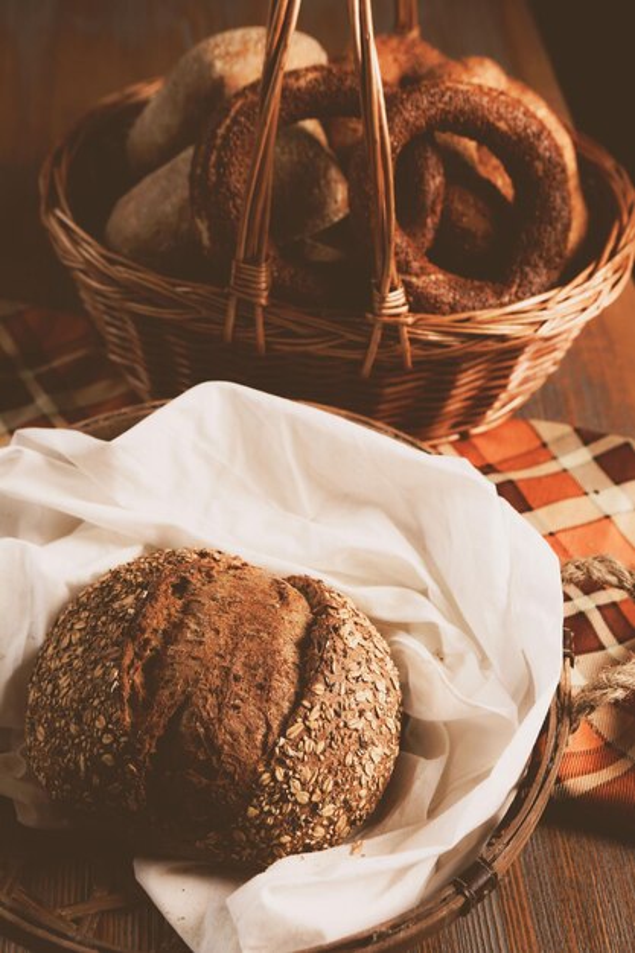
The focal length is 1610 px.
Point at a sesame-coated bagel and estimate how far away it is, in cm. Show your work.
Pixel: (527, 181)
Edges: (451, 84), (506, 303)
Span in pixels = sqrt((506 - 451)^2 + (303 - 84)^2) = 226 px
Real span: about 14.2 cm
Depth = focal length * real span / span in pixels = 1610 * 14.2 / 226 = 101.2 cm
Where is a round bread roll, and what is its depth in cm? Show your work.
Pixel: (215, 708)
Edges: (32, 684), (398, 736)
Span in pixels = sqrt((398 - 32)^2 + (736 - 684)^2) = 370 px
Real span: about 18.2 cm
Depth = focal length * real span / span in pixels = 1610 * 18.2 / 370 = 79.2 cm
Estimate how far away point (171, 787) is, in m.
0.78
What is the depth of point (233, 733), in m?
0.78
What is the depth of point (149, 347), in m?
1.03
